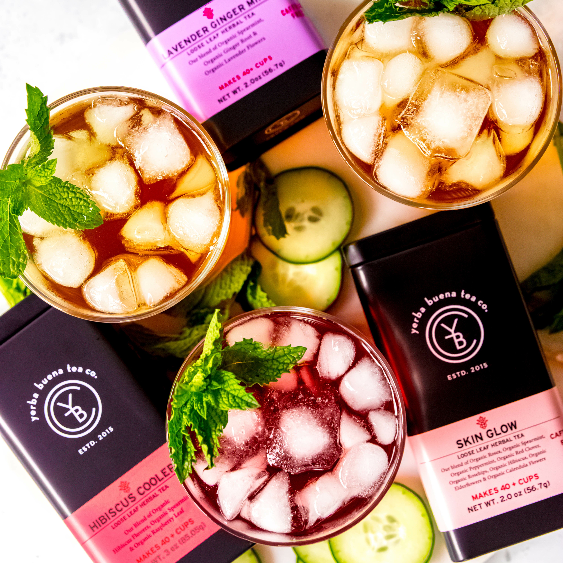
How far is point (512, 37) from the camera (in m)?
0.451
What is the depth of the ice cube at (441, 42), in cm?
45.1
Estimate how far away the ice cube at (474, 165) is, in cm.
45.8
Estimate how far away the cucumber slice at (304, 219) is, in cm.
50.4
